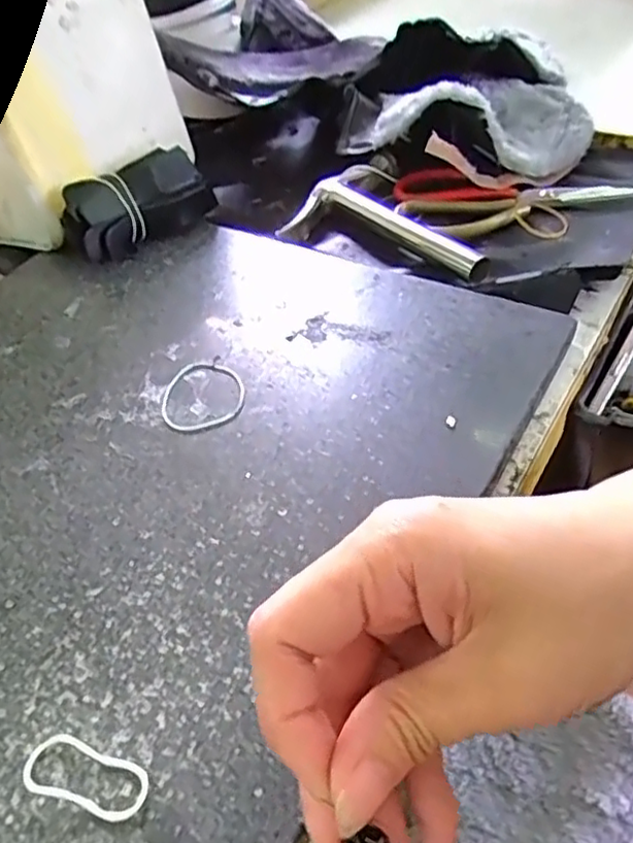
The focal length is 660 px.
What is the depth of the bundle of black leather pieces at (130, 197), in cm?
51.5
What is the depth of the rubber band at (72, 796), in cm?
25.0
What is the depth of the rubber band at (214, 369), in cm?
39.2
